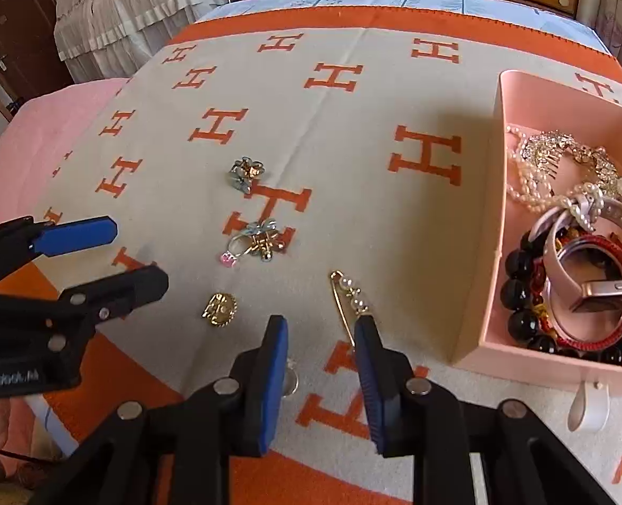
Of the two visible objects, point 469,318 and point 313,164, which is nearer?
point 469,318

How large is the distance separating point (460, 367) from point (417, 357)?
21 millimetres

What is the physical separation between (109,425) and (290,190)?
0.550 feet

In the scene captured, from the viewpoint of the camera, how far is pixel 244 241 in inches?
7.47

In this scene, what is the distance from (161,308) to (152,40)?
1.540 meters

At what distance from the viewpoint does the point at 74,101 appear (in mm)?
770

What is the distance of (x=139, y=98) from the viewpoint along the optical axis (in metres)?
0.331

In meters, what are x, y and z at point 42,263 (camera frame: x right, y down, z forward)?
(-0.263, 0.014, 0.235)

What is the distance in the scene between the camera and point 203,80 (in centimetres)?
30.6

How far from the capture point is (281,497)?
119mm

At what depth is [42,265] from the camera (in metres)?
0.234

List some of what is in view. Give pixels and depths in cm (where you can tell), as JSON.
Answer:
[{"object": "gold brooch", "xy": [219, 310], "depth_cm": 17.1}, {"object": "pink tray", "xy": [488, 215]}, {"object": "pearl pin", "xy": [354, 298], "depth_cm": 15.9}, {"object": "blanket", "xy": [346, 130], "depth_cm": 21.6}]

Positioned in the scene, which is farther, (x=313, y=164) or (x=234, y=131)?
(x=234, y=131)

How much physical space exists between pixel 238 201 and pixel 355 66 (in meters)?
0.167

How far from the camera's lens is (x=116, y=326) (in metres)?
0.182

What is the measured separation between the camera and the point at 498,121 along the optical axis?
5.96 inches

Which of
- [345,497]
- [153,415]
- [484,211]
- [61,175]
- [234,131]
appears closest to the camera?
[153,415]

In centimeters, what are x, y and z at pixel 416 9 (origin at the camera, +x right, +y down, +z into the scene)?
(13.0, -30.2, 30.1)
